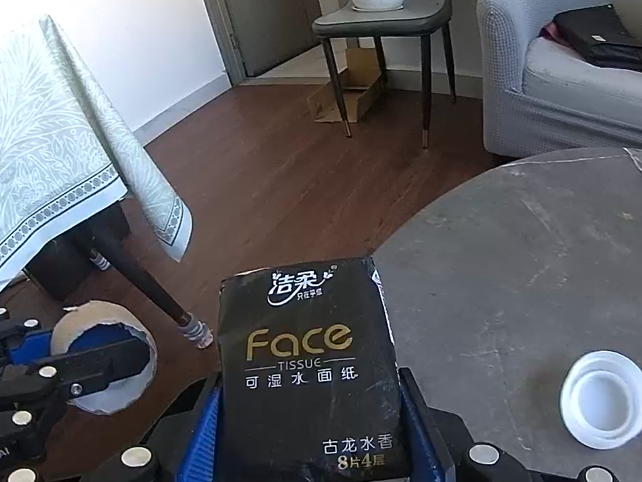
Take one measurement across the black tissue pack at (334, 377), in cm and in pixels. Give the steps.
True size ≈ 4.8 cm
Edge pixels: (222, 389), (396, 372)
Size in the image = √((396 − 222)² + (389 − 372)²) = 175 px
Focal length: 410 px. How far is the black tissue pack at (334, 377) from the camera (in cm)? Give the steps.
Depth = focal length × true size ÷ size in the image = 410 × 4.8 ÷ 175 = 11.2 cm
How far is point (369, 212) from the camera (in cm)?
106.7
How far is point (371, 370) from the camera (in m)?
0.10
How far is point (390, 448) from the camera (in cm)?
9.2
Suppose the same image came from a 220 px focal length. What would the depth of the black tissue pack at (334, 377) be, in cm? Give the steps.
Depth = focal length × true size ÷ size in the image = 220 × 4.8 ÷ 175 = 6.0 cm
